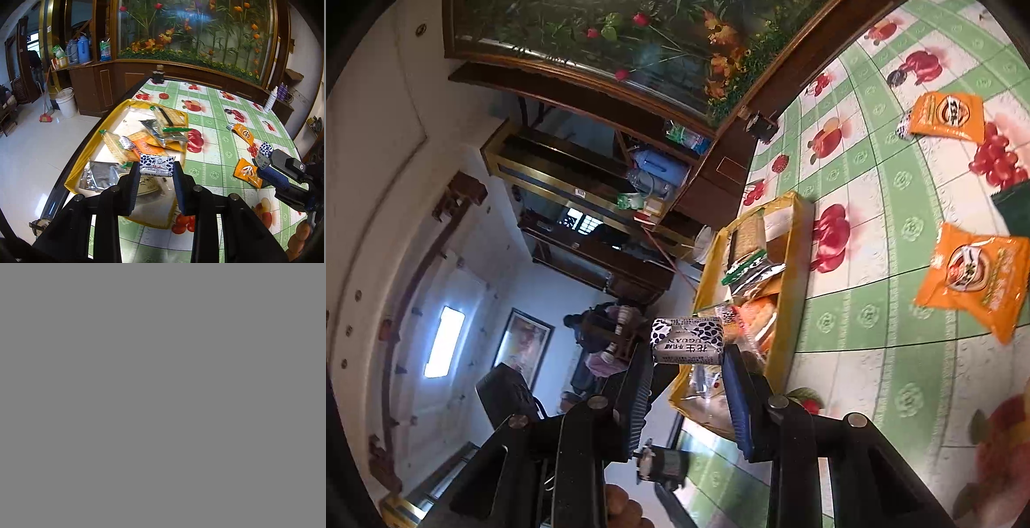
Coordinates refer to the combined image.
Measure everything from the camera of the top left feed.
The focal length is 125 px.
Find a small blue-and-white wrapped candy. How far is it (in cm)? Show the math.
Position in the image: (157, 167)
Opposite edges: (155, 176), (157, 155)
Span in the image = sqrt((157 - 155)**2 + (176 - 155)**2) = 21 px
Real span ~ 2.1 cm
Distance from the camera = focal length * real span / span in the image = 125 * 2.1 / 21 = 12.5 cm
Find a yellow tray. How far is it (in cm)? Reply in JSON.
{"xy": [77, 172], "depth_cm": 19.0}
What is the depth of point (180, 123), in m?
0.25
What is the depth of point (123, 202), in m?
0.07
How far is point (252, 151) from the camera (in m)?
0.29
